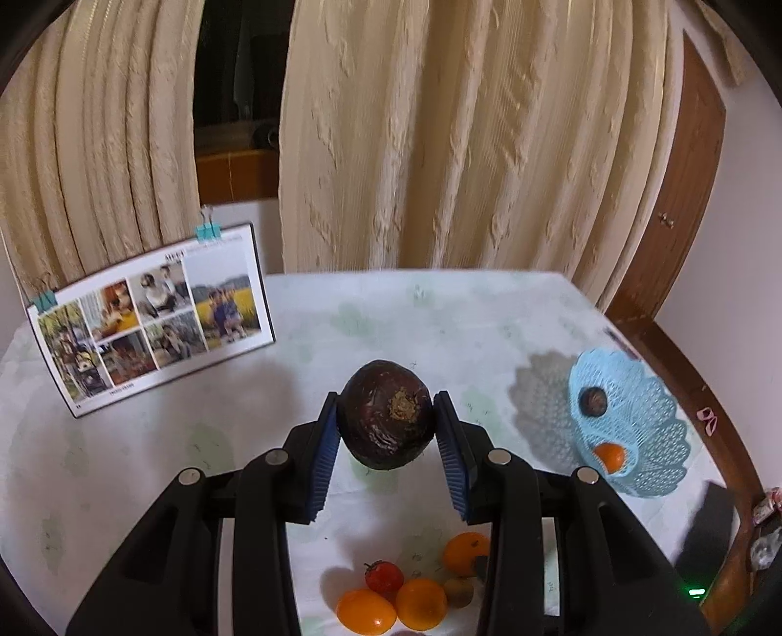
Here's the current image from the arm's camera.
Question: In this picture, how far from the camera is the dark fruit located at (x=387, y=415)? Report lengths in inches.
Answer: approximately 4.2 in

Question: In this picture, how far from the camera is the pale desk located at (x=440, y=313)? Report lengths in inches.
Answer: approximately 17.0 in

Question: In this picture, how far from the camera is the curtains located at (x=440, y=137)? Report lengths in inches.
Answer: approximately 20.5 in

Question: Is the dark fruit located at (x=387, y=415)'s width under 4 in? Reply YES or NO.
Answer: YES

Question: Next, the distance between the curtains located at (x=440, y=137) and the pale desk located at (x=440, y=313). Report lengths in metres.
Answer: approximately 0.374 m

